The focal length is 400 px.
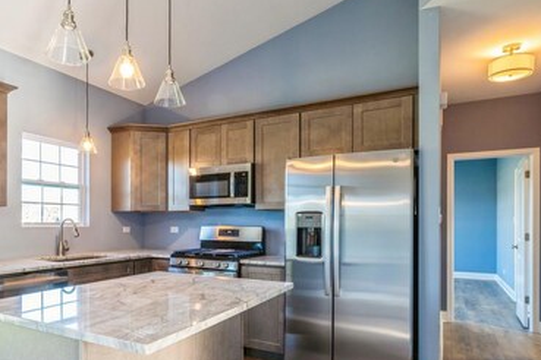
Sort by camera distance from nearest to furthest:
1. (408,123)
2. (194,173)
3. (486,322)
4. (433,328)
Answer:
(433,328)
(408,123)
(194,173)
(486,322)

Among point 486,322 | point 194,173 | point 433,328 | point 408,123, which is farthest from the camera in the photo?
point 486,322

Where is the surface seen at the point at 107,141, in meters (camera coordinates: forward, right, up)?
(4.57, -1.96, 0.46)

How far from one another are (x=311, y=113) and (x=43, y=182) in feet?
9.06

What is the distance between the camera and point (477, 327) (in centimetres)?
531

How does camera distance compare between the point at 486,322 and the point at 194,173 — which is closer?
the point at 194,173

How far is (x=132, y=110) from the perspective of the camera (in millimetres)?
5031

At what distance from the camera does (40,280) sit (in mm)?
2816

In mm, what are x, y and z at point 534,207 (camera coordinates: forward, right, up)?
(5253, 2971, -366)

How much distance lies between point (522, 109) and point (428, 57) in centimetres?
270

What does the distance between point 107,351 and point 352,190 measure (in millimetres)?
2378

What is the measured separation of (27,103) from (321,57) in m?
3.03

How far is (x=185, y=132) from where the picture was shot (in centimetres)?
462

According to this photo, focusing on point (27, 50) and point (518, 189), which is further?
point (518, 189)

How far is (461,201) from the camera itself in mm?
9539

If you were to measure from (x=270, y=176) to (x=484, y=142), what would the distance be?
2.84 metres

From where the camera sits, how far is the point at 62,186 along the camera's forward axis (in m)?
3.97

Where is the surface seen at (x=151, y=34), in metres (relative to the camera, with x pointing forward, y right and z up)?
(4.16, -1.26, 1.49)

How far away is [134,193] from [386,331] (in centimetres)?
300

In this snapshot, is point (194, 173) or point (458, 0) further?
point (194, 173)

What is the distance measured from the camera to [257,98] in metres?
4.76

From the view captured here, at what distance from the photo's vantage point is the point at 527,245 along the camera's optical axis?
17.9ft

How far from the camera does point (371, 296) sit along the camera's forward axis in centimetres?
316
